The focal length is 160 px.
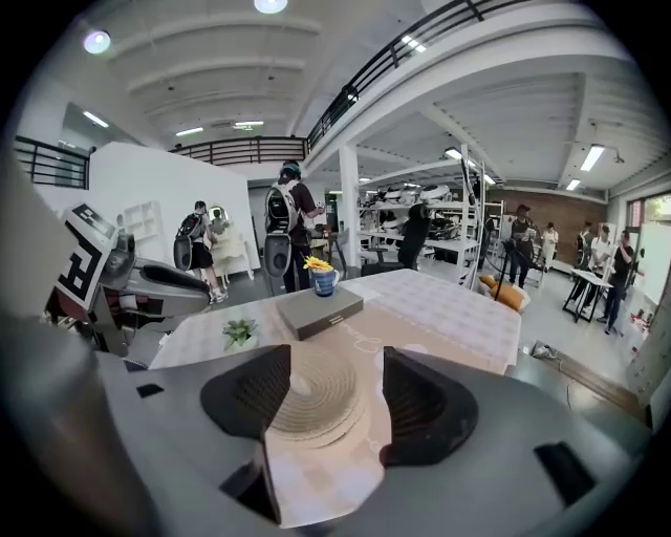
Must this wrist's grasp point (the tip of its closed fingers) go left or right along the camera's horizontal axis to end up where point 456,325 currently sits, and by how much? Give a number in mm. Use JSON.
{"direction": "right", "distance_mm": 362}

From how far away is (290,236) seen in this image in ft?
5.05

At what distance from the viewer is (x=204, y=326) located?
45.3 cm

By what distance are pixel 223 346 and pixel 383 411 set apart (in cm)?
43.0

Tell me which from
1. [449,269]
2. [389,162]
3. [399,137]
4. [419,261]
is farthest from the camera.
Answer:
[389,162]

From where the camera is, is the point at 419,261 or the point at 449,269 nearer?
the point at 449,269

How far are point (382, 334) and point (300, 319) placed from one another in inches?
8.87

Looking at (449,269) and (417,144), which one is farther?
(417,144)

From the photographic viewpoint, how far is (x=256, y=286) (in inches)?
101.01

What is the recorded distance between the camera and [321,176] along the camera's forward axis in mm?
4895

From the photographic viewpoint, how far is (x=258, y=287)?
2.51m

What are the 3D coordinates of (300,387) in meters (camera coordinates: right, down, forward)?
(-0.063, 0.205, 0.238)

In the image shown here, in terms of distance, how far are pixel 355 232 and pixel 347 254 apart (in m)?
0.48

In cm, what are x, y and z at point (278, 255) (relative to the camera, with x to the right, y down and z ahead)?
(-58.8, -15.3, 154.4)

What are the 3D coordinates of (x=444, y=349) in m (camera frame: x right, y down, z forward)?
(0.263, 0.194, 0.322)

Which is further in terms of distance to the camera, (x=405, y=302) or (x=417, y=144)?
(x=417, y=144)

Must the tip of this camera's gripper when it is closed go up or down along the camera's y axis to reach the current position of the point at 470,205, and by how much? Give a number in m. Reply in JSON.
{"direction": "up", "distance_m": 0.662}

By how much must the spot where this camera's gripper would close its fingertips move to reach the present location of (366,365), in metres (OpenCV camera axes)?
(0.072, 0.154, 0.207)

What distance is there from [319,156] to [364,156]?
3.587ft

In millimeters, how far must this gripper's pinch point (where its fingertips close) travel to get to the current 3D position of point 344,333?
338

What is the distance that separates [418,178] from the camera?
1.96 meters

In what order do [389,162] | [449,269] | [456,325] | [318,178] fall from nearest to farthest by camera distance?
[456,325], [449,269], [389,162], [318,178]

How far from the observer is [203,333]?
1.377ft

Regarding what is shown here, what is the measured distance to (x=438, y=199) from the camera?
1.53 metres

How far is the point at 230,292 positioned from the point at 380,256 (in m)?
2.47

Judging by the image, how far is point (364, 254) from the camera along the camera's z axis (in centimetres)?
297.9

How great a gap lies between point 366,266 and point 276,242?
1.00 m
